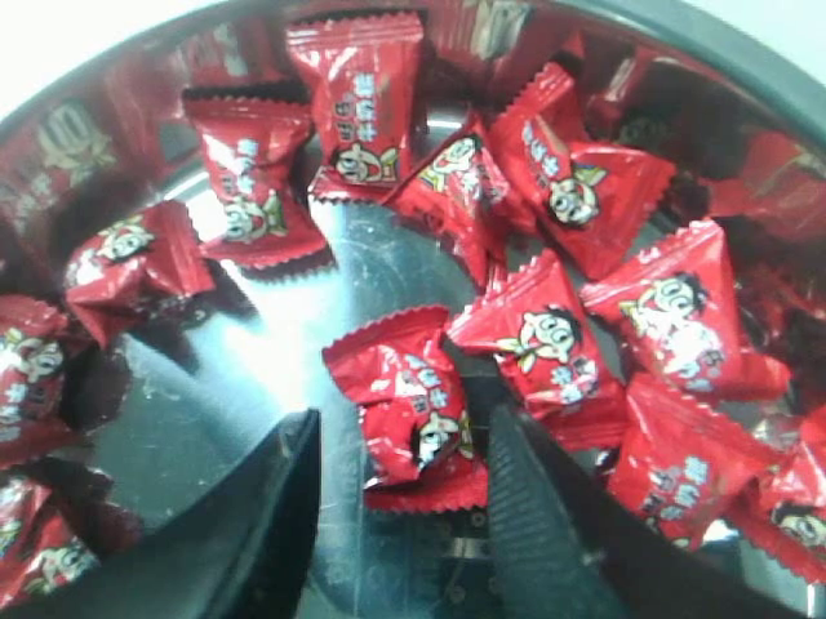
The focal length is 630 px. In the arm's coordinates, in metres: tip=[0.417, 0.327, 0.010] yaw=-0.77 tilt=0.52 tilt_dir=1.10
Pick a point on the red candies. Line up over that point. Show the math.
Red candies: at (411, 417)
Where the gripper would land: (413, 447)
Error right in the picture ≈ 0.000 m
Error up in the picture ≈ 0.006 m
Picture right, in the arm's axes = (cos(yaw), sin(yaw)) = (cos(-0.77), sin(-0.77)) = (0.718, -0.696)
Picture up, in the arm's axes = (-sin(yaw), cos(yaw)) = (0.696, 0.718)
Move = error right × picture right + error up × picture up = 0.000 × (0.718, -0.696) + 0.006 × (0.696, 0.718) = (0.004, 0.004) m
Target = tip + move = (0.417, 0.327) + (0.004, 0.004) = (0.421, 0.331) m
Length of the move = √(0.004² + 0.004²) = 0.006 m
Already lined up (within 0.02 m)? 0.006 < 0.02, so yes
